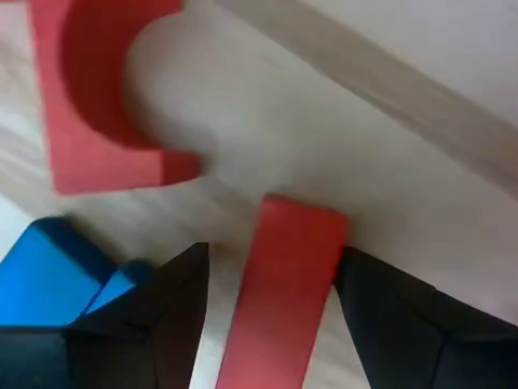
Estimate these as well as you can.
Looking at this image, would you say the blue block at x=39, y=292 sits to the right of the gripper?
no
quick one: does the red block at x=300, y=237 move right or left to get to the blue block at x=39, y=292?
left
